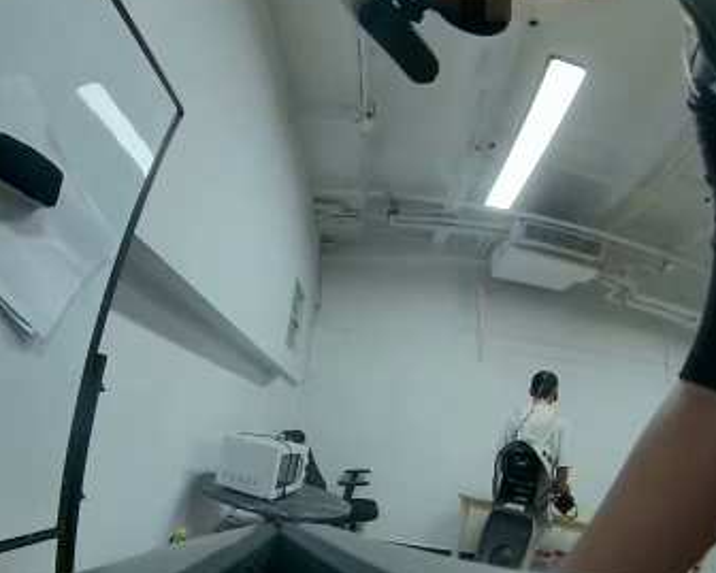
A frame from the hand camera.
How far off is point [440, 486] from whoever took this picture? Around 2.71 m
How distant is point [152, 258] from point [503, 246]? Around 3.16 m
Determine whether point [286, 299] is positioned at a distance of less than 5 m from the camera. Yes
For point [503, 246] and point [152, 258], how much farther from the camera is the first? Around 2.41 m
